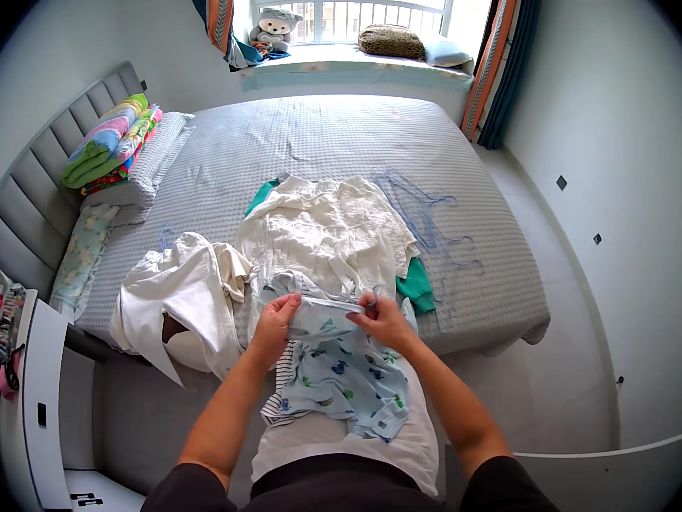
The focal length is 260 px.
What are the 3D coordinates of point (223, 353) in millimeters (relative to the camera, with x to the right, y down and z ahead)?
(-303, 249, 596)

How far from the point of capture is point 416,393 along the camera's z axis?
53.7 cm

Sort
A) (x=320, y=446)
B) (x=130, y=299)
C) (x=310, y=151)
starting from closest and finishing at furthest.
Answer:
(x=320, y=446)
(x=130, y=299)
(x=310, y=151)

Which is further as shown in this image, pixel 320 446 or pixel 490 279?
pixel 490 279

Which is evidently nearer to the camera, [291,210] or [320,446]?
[320,446]

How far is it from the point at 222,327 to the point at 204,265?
21.3 cm

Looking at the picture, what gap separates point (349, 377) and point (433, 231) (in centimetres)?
53.1

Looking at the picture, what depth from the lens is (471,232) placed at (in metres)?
0.828

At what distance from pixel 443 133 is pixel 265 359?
135.4cm

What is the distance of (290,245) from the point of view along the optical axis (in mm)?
733

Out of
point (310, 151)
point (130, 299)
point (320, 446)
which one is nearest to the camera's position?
point (320, 446)

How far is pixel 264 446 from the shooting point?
16.70 inches

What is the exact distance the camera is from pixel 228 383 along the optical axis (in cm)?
33.0

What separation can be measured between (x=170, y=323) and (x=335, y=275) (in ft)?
1.664

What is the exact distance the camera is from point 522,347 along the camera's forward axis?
996mm

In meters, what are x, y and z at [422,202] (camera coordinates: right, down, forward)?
(0.288, -0.191, 0.894)

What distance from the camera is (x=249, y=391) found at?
33.6 cm

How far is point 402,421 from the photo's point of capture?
457 mm

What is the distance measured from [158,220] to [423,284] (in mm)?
994

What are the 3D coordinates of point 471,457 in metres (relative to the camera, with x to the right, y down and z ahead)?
(0.190, 0.292, 0.262)

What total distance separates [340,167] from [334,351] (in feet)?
2.328

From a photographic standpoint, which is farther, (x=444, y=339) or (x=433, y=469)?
(x=444, y=339)

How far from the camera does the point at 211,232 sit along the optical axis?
2.711 ft
